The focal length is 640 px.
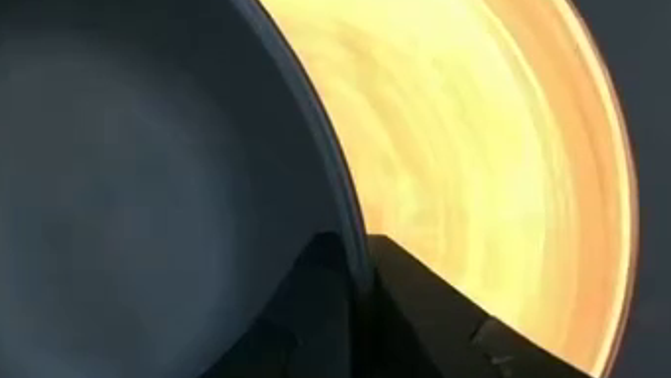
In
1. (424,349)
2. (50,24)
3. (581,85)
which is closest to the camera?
(424,349)

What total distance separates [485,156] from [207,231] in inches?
4.59

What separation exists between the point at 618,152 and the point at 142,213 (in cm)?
14.9

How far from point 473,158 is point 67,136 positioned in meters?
0.135

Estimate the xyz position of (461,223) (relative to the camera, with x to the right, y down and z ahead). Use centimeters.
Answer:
(4.3, 1.2, 22.3)

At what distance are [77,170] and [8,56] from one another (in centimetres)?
2.8

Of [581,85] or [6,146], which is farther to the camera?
[581,85]

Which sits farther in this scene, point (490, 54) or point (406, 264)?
point (490, 54)

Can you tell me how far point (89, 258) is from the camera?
0.465 ft

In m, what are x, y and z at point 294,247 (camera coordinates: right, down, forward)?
(-0.008, 0.011, 0.124)

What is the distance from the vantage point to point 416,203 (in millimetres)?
224

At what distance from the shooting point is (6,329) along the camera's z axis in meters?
0.144

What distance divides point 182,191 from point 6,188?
0.134 feet

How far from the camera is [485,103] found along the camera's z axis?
0.220 m

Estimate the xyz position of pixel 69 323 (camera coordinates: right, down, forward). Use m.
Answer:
(-0.061, 0.031, 0.143)

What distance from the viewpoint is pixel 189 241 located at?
0.139 metres

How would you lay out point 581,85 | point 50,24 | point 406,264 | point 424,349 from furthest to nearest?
point 581,85 > point 50,24 > point 406,264 > point 424,349

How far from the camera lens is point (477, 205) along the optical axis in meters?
0.222

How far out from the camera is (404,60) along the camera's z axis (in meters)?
0.222

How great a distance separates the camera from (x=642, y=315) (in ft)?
0.776

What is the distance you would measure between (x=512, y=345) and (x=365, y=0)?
0.559ft

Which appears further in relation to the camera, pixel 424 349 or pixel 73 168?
pixel 73 168

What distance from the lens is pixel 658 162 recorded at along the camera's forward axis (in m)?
0.237
